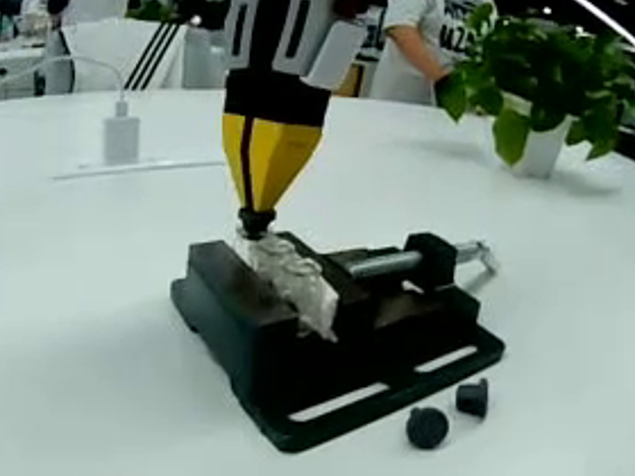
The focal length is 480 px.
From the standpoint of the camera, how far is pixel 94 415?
0.18m

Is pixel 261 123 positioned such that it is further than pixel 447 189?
No

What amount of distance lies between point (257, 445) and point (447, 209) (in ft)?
1.28

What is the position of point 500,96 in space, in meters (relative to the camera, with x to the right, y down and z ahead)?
(0.294, -0.244, 0.737)

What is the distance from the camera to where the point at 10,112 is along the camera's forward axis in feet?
2.56

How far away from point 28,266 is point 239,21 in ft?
0.67

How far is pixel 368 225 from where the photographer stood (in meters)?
0.43

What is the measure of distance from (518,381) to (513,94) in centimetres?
61.4

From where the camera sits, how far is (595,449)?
190 millimetres

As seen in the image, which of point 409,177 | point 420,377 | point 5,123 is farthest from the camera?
point 5,123

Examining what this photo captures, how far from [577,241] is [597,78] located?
1.149ft

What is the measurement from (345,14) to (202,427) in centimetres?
17.8

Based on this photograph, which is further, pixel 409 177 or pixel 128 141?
pixel 409 177

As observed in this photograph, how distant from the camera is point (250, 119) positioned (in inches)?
8.80

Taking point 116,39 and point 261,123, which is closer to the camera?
point 261,123

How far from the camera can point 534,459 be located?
18.4cm

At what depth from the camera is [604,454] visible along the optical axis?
187 mm

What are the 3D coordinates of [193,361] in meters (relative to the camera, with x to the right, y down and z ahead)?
(-0.061, 0.058, 0.223)

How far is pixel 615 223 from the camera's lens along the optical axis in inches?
24.15

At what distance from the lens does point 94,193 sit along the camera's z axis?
417 mm

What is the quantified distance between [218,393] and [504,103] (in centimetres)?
69.9

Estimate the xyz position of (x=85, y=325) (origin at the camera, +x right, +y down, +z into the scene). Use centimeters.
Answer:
(-12.7, 4.3, 23.6)

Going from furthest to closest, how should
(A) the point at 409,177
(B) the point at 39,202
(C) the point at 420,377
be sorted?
(A) the point at 409,177 → (B) the point at 39,202 → (C) the point at 420,377
